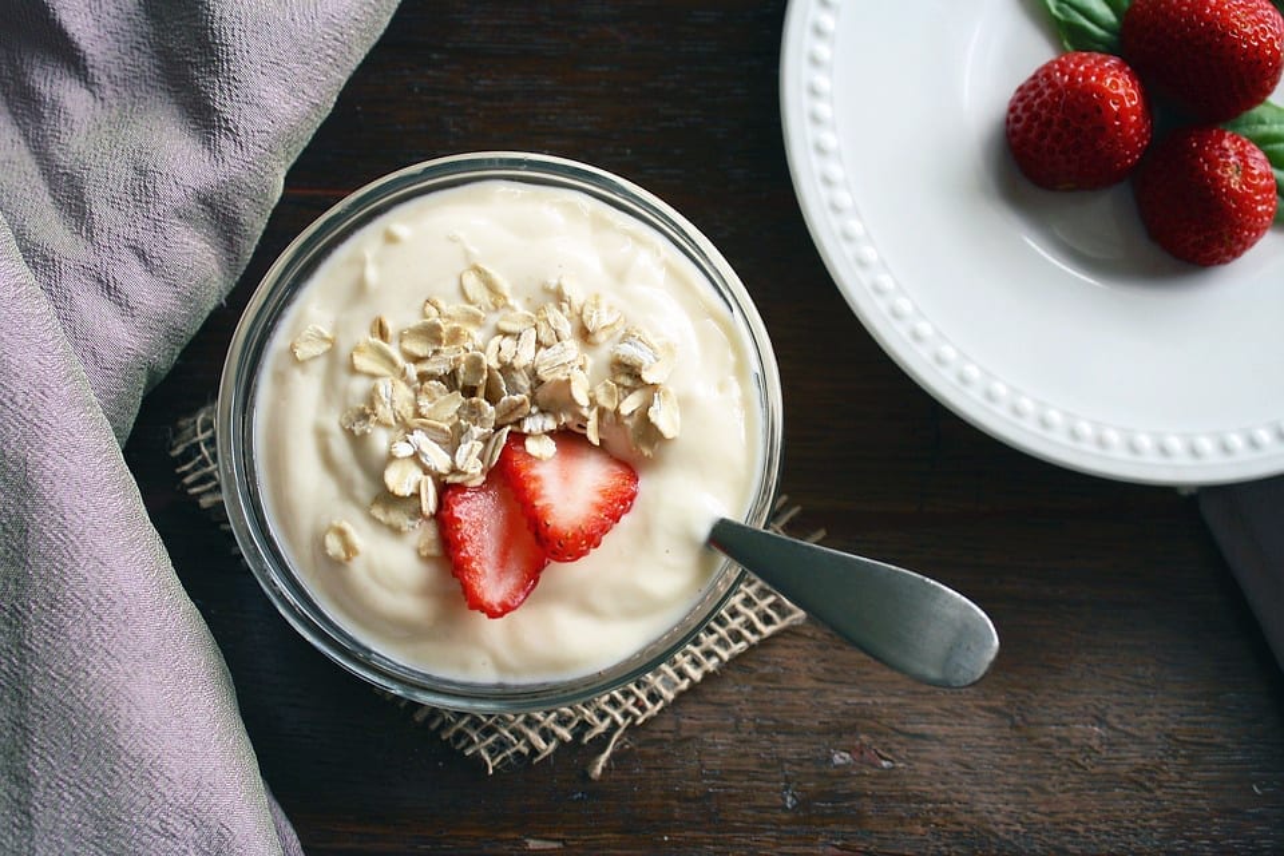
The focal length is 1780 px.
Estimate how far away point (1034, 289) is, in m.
0.43
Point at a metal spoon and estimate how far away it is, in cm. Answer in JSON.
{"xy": [872, 605], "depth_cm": 35.4}
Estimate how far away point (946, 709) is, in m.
0.45
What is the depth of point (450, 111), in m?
0.44
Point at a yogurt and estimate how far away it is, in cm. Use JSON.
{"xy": [357, 462], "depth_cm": 37.8}
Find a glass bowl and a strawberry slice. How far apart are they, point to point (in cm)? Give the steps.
Glass bowl: at (245, 434), depth ≈ 39.7 cm
Strawberry slice: at (490, 546), depth ≈ 37.3 cm
Offset in the image plane ≈ 6.1 cm
Depth offset = 39.7 − 37.3 = 2.4 cm
Distance = √(offset in the image plane² + depth offset²) = √(6.1² + 2.4²) = 6.6 cm
